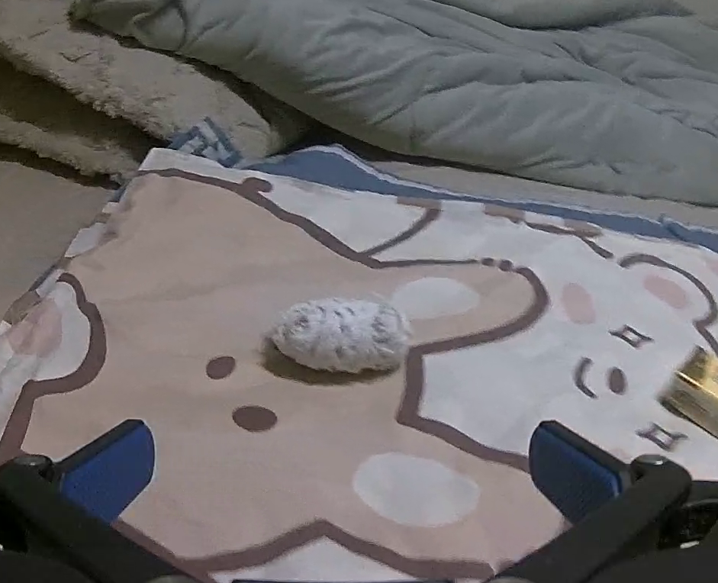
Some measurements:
Q1. Is pixel x=685, y=322 more distant from the camera than 18cm? Yes or no?
A1. Yes.

Q2. Is pixel x=205, y=33 more distant from the camera than 100cm? Yes or no?
A2. No.

Q3. Is pixel x=404, y=507 more distant from the camera than 60cm? Yes or no?
A3. No.

Q4. Is pixel x=520, y=389 more distant from the camera than 20cm? Yes or no?
A4. Yes.

Q5. Is pixel x=375, y=529 more distant from the camera than 12cm? Yes or no?
A5. Yes.

Q6. Is pixel x=164, y=481 more distant from the camera than 10cm? Yes or no?
A6. Yes.

